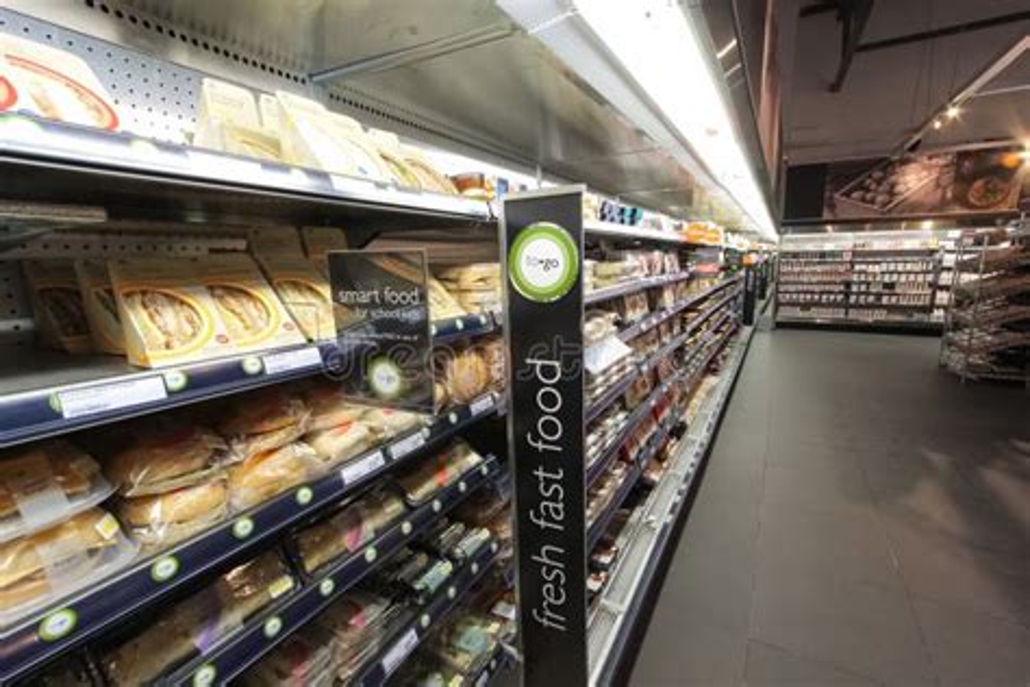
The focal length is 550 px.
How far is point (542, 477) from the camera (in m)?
0.902
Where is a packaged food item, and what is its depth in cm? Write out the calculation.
Position in the image: (164, 457)
Edges: (105, 470), (224, 444)
Size in pixels = √((224 − 105)² + (470 − 444)²) = 122 px
Real size ≈ 14.3 cm
Depth = focal length × real size / size in pixels = 550 × 14.3 / 122 = 64.5 cm
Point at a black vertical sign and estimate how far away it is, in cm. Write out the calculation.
Position in the image: (383, 327)
Edges: (370, 251), (398, 407)
Size in pixels = √((398 − 370)² + (407 − 251)²) = 158 px
Real size ≈ 21.0 cm
Depth = focal length × real size / size in pixels = 550 × 21.0 / 158 = 73.1 cm
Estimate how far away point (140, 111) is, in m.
0.807
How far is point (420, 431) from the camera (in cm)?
86.3
